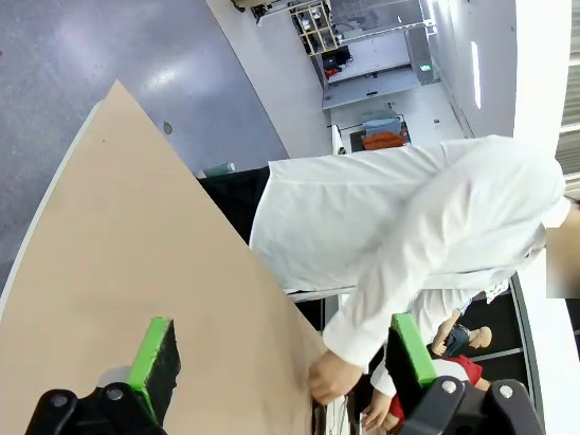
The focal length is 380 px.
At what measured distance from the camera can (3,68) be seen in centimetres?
96.2

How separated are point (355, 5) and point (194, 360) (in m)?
6.158

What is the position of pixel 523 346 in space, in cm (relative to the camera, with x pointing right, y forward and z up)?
(317.1, 433.8, -173.5)

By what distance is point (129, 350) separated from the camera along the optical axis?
1.092 feet

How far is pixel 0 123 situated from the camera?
37.50 inches

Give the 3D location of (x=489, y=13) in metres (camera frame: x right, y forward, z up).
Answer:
(2.132, 3.293, 2.159)

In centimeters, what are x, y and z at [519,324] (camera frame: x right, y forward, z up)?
(314.7, 448.4, -145.3)

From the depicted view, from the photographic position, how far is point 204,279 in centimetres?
49.5

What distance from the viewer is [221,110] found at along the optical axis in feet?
8.563

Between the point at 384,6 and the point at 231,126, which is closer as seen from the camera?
the point at 231,126

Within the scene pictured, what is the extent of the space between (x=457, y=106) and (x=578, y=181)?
91.50 inches

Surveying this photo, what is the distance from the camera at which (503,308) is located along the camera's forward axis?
4.748m

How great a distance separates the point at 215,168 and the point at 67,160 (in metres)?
2.012

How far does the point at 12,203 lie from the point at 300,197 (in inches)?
35.61

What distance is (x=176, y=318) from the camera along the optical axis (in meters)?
0.419

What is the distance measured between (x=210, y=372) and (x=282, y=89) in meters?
3.993

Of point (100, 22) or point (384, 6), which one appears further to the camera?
point (384, 6)

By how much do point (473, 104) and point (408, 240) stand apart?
508.3cm

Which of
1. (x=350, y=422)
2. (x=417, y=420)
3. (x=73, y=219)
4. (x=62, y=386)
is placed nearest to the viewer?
(x=417, y=420)

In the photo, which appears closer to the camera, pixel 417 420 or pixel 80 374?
pixel 417 420

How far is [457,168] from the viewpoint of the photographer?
26.01 inches

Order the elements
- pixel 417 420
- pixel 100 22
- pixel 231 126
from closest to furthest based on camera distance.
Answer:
pixel 417 420 < pixel 100 22 < pixel 231 126

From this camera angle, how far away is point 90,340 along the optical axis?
0.948 feet
